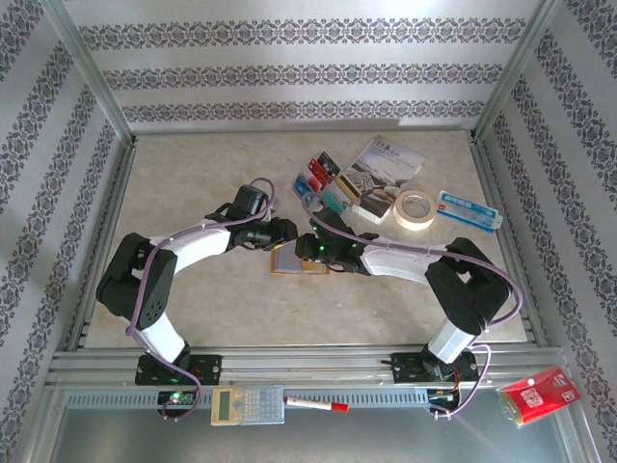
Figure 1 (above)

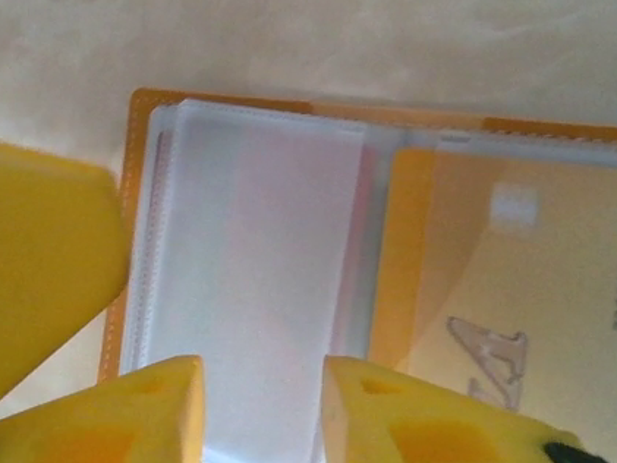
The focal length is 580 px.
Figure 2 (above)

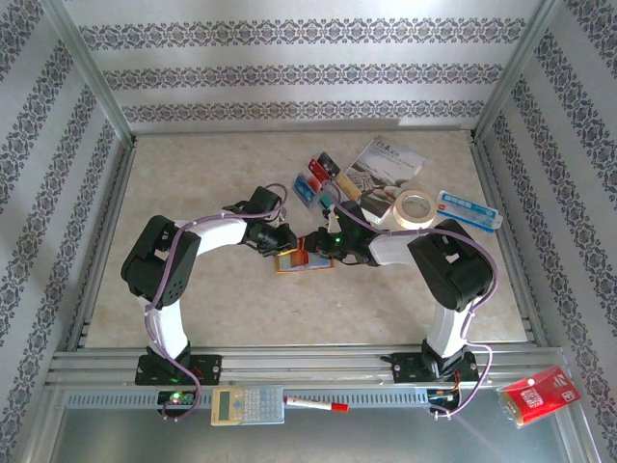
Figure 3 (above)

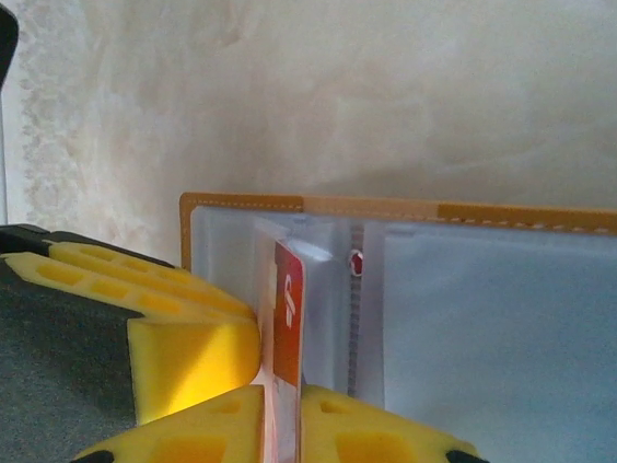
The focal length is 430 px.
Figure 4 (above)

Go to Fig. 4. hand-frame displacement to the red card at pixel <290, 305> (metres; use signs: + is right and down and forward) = [0.002, -0.019, 0.011]
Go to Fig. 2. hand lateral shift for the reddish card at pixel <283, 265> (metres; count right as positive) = 0.005
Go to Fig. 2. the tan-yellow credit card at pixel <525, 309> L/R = right
